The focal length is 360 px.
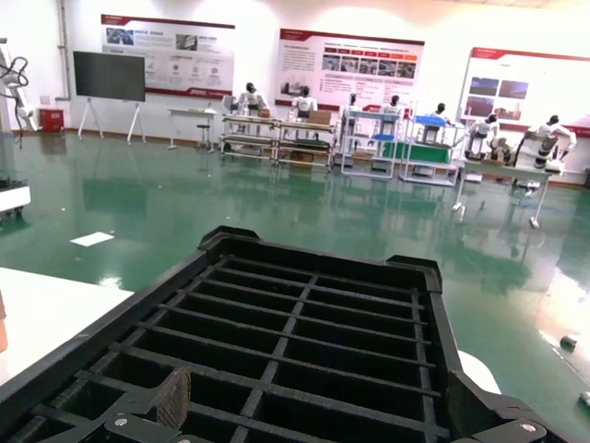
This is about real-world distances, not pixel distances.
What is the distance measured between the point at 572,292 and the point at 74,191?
453.9cm

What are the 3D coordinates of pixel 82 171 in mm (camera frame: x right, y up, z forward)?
(-2685, 660, 4486)

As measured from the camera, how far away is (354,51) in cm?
610.5

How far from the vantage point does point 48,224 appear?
110.53 inches

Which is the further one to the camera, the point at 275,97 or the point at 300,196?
the point at 275,97

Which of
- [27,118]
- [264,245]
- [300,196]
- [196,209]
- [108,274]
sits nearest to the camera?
[264,245]

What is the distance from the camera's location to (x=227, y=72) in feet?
21.05

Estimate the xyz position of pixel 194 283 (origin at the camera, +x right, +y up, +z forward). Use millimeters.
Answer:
(-133, -78, 471)

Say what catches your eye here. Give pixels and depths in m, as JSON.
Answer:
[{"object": "black container", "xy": [277, 323], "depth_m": 0.418}]

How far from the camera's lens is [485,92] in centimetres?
597.7

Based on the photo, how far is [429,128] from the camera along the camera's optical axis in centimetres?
573.4

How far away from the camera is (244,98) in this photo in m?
6.17

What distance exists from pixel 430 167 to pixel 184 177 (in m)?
3.96

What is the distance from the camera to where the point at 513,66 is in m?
5.84

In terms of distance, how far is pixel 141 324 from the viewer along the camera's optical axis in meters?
0.38

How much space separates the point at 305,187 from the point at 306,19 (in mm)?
3248

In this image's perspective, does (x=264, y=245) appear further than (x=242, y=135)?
No

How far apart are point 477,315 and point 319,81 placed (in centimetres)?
513.3
